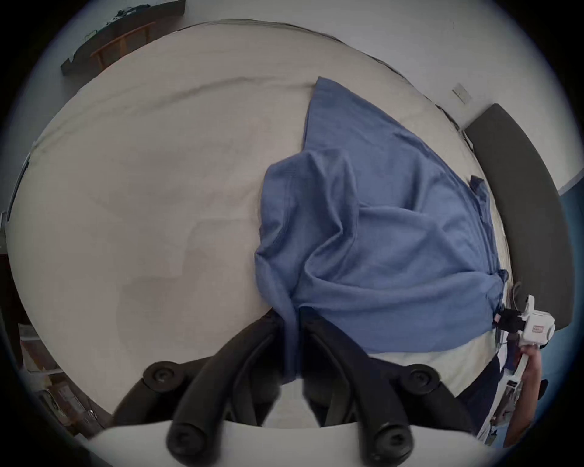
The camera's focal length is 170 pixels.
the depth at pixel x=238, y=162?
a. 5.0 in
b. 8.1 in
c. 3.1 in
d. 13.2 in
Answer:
a.
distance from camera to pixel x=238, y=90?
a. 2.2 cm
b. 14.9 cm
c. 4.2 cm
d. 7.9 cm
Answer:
b.
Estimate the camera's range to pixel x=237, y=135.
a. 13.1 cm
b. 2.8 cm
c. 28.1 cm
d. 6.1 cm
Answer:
a.
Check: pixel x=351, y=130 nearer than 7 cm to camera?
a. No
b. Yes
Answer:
a.
